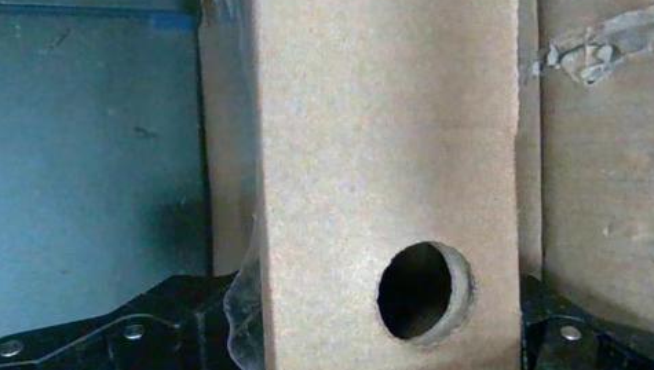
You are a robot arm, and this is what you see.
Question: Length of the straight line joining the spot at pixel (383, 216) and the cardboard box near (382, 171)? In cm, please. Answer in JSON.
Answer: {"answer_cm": 0.8}

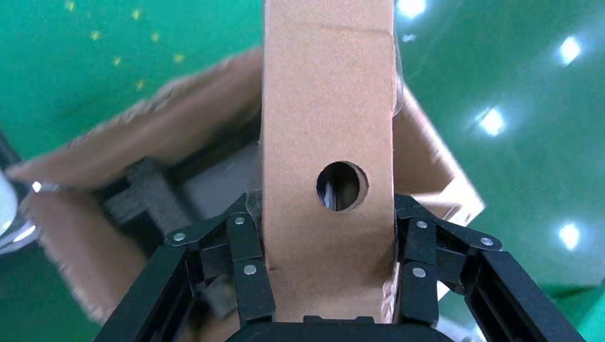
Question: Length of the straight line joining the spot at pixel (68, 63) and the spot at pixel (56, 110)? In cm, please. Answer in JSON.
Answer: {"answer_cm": 7.9}

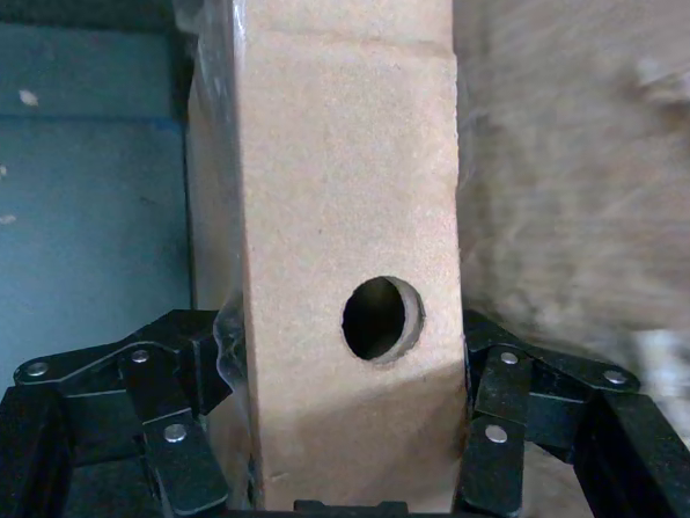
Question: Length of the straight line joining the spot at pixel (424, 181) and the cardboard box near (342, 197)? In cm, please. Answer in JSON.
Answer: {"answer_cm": 2.0}

